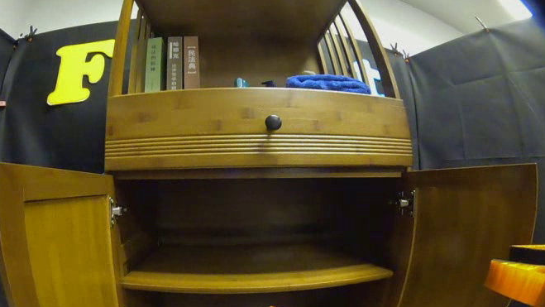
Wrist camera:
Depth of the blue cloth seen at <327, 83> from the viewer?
About 568 mm
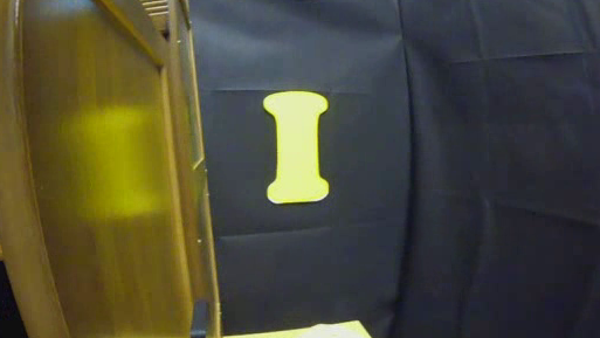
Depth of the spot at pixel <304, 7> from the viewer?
About 983 mm
